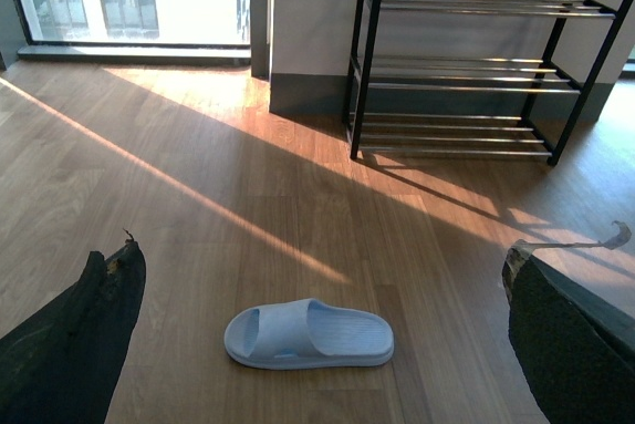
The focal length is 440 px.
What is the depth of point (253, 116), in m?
1.232
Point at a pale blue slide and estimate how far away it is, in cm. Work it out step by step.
Location: (299, 334)
Edge pixels: (224, 337), (390, 330)
Apparent span = sqrt((390 - 224)^2 + (337 - 330)^2) = 166 px
Real span: about 24.1 cm
Depth = focal length * real span / apparent span = 440 * 24.1 / 166 = 63.9 cm
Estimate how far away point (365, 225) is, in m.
0.846
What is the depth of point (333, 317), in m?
0.650
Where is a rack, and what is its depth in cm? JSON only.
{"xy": [407, 138], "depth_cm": 114.3}
